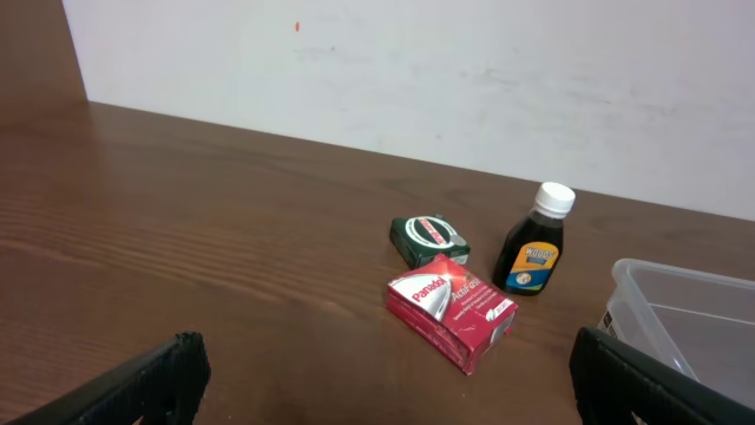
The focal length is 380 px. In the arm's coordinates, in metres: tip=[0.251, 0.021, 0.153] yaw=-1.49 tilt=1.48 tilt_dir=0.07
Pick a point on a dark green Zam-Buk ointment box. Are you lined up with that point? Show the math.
Dark green Zam-Buk ointment box: at (426, 237)
Where the gripper would land, going straight down: below the image
Error right in the image ≈ 0.070 m
Error up in the image ≈ 0.255 m
Image right, in the arm's axes = (cos(yaw), sin(yaw)) = (cos(-1.49), sin(-1.49)) = (0.081, -0.997)
Image up, in the arm's axes = (-sin(yaw), cos(yaw)) = (0.997, 0.081)
Move = error right · image right + error up · image up = 0.070 · (0.081, -0.997) + 0.255 · (0.997, 0.081) = (0.260, -0.049) m
Target = tip + move = (0.251, 0.021) + (0.260, -0.049) = (0.511, -0.028) m
Length of the move = √(0.260² + (-0.049)²) = 0.265 m
Lined up (within 0.02 m)? 0.265 ≥ 0.02, so no
